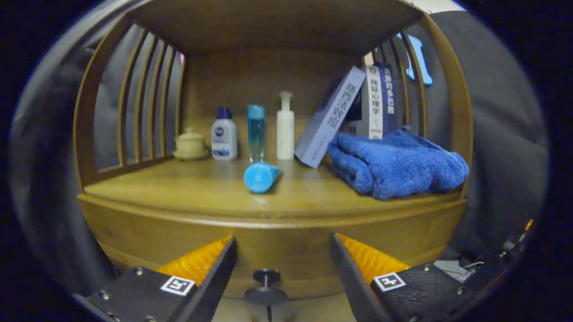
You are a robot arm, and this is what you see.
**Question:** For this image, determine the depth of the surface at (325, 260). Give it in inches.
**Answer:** The camera is 5.8 in from the surface at (325, 260).

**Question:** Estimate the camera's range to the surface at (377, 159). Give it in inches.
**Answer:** Its depth is about 6.9 in.

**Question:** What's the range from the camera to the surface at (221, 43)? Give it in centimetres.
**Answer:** It's 39.2 cm away.

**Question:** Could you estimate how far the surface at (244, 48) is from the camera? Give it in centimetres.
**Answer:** Around 44.0 cm.

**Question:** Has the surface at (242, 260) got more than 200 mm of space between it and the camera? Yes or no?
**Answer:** No.

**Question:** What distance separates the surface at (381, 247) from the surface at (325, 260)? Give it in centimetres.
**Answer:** That's roughly 6.3 cm.

